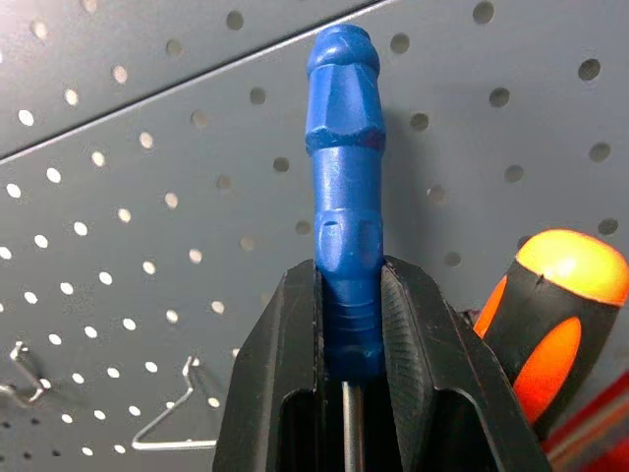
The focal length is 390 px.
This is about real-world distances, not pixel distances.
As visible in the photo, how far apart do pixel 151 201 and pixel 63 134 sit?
0.05 metres

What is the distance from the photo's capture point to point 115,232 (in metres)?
0.17

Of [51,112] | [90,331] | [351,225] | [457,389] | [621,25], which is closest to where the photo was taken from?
[457,389]

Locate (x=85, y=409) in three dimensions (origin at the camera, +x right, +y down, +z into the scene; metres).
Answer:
(-0.126, 0.094, 0.213)

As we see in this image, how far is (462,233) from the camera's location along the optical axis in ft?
0.47

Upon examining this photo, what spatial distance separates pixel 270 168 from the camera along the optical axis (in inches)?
5.89

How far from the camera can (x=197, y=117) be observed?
0.15 metres

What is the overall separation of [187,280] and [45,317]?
85 mm

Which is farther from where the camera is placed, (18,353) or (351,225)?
(18,353)

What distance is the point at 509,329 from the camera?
80 millimetres

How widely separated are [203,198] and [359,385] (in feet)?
0.34

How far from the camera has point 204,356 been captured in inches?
7.21

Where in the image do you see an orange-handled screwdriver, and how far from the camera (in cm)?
(554, 315), 7.5 cm

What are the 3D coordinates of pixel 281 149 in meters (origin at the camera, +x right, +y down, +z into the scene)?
(-0.011, -0.034, 0.146)

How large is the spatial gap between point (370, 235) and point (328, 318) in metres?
0.02

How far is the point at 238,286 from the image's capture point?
168 mm

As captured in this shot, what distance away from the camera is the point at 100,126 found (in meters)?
0.15

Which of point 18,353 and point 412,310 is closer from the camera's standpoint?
point 412,310
